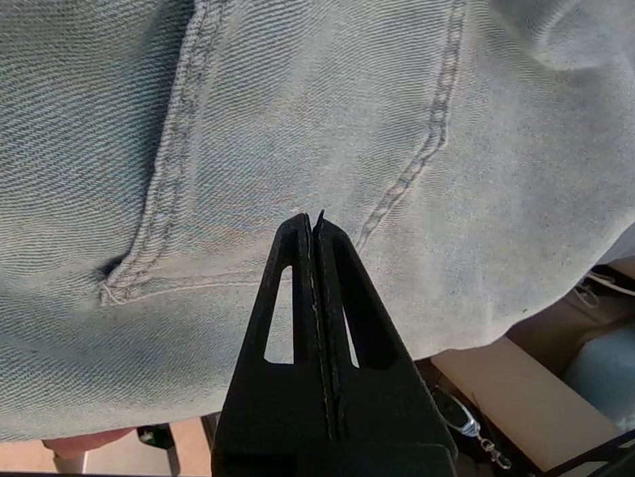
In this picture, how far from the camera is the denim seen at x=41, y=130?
94 mm
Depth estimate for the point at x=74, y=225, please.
111 mm
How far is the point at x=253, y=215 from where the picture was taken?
149 mm
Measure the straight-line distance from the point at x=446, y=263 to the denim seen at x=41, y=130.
201 mm
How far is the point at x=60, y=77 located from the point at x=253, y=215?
71 mm
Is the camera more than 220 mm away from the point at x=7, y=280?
no
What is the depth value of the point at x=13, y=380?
117 mm
